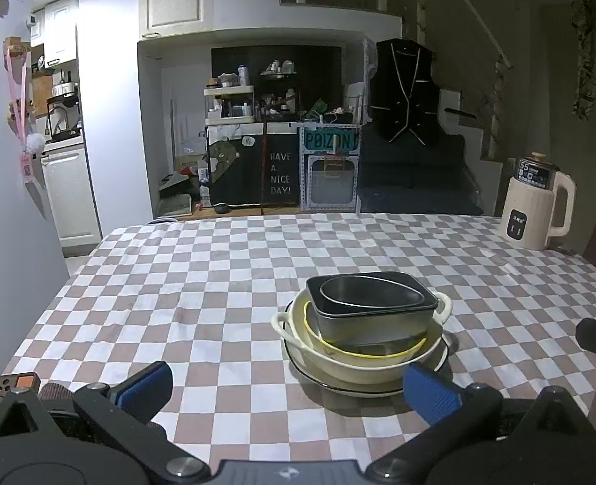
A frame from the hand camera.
Q: For this photo, is the yellow-rimmed bowl @ (400, 348) or the checked tablecloth @ (196, 288) closer to the camera?
A: The yellow-rimmed bowl
Q: I need the actual distance from the checked tablecloth @ (196, 288) to the dark oval dish @ (371, 296), not the on-screen one. Report lengths in m.
A: 0.295 m
Q: Please compare the dark rectangular dish @ (364, 318) and the dark oval dish @ (371, 296) and say which is nearer to the camera.
A: The dark rectangular dish
Q: What distance separates the cream two-handled bowl @ (350, 369) from the camera in m?
A: 0.321 m
